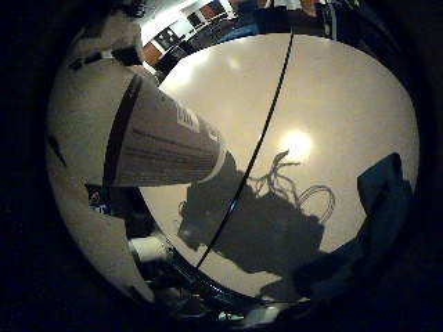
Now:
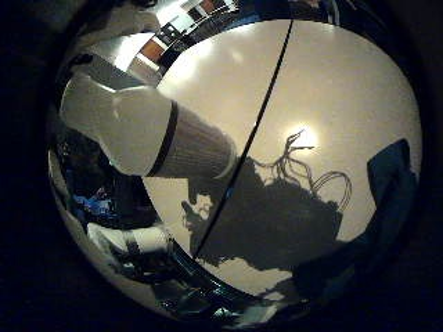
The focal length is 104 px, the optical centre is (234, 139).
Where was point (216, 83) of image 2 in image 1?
[212, 99]
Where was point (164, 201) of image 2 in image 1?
[161, 209]
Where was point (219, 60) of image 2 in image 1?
[215, 74]
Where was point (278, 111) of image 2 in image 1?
[269, 131]
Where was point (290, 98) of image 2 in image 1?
[280, 119]
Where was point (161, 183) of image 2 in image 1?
[158, 192]
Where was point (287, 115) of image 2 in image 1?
[276, 135]
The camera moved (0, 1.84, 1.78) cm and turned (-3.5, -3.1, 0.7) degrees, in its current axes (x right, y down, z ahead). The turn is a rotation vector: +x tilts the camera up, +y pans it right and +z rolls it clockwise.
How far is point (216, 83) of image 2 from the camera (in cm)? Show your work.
Same point in image 1: (212, 99)
Lens distortion: small
Corrected for the turn = (212, 99) rotated by (3.5, 3.1, -0.7) degrees = (217, 92)
Shift in y = 92 - 83 = 9 px, too small to triangulate
Depth ~ 24.3 cm
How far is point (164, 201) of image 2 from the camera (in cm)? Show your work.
Same point in image 1: (161, 209)
Lens distortion: too large to triangulate
Depth ~ 21.2 cm
